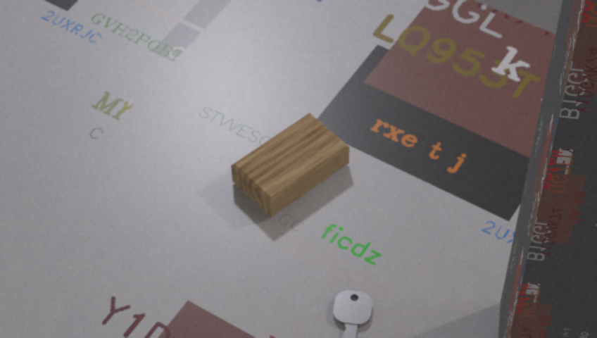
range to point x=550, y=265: 49.7 cm
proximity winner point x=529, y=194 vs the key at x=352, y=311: Point x=529, y=194
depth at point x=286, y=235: 64.7 cm
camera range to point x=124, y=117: 69.7 cm
